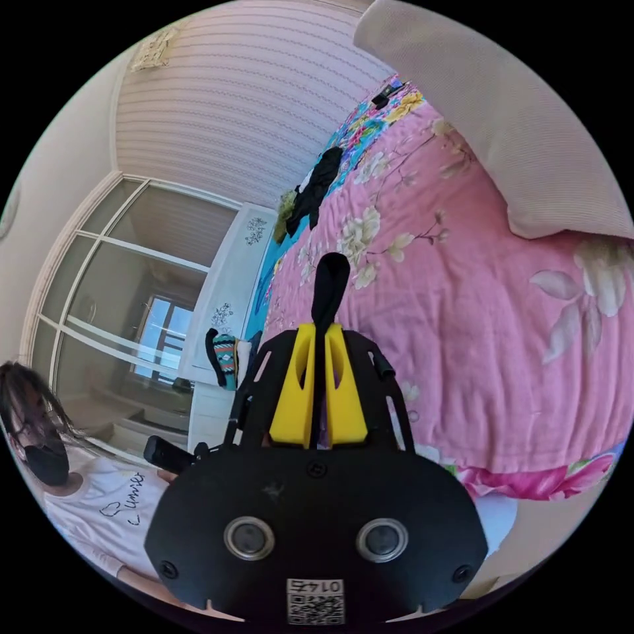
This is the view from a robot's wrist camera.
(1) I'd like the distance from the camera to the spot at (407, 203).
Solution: 307 mm
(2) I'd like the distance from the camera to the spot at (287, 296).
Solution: 844 mm
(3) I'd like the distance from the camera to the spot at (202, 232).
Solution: 1958 mm
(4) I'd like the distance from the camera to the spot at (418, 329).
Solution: 239 mm
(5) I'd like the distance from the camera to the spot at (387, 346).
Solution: 280 mm
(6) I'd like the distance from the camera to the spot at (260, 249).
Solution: 1881 mm
